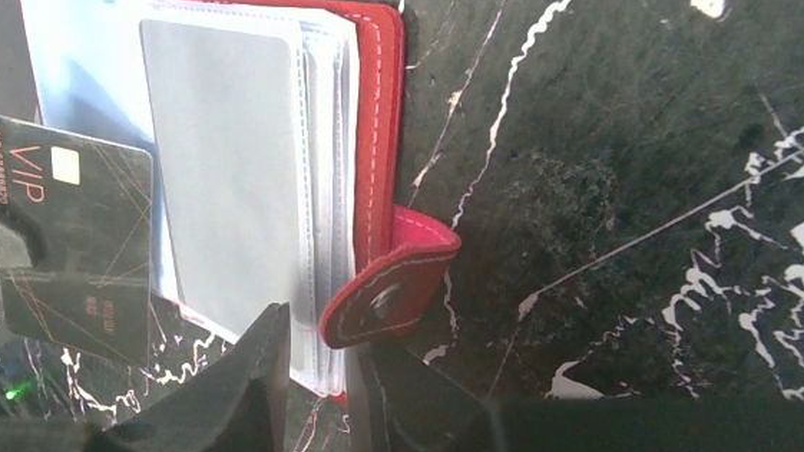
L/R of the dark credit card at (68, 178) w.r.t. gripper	left
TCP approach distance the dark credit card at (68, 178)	5.2 cm
